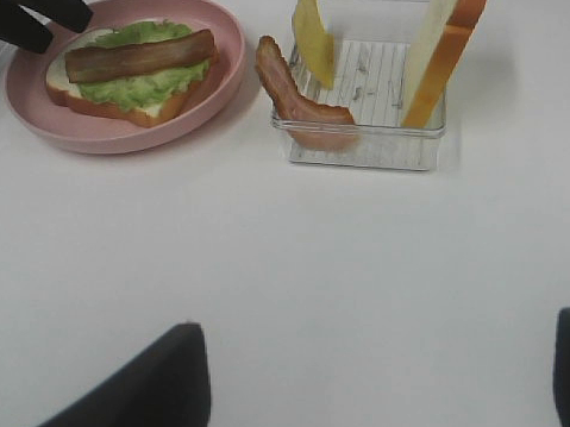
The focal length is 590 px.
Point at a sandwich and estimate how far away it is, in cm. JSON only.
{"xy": [138, 71], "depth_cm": 51.8}
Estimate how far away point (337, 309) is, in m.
0.396
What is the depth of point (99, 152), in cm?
47.7
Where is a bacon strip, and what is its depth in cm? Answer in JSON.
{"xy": [88, 63], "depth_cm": 51.6}
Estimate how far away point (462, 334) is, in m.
0.383
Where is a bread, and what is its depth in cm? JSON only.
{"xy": [458, 0], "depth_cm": 41.7}
